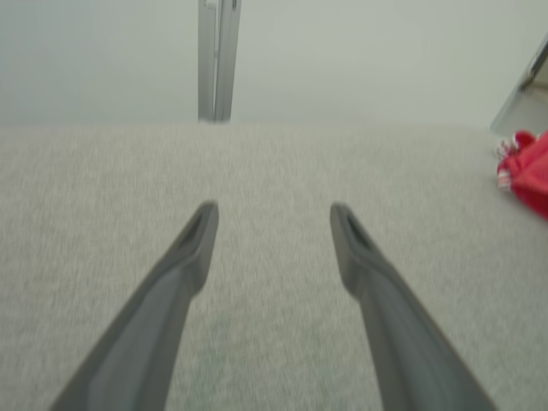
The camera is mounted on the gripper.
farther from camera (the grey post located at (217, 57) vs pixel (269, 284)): grey post located at (217, 57)
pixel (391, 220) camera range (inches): 8.9
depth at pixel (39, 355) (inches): 4.5
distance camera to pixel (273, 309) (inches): 5.9
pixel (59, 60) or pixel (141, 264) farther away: pixel (59, 60)
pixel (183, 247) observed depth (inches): 3.2
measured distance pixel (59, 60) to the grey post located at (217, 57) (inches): 11.2
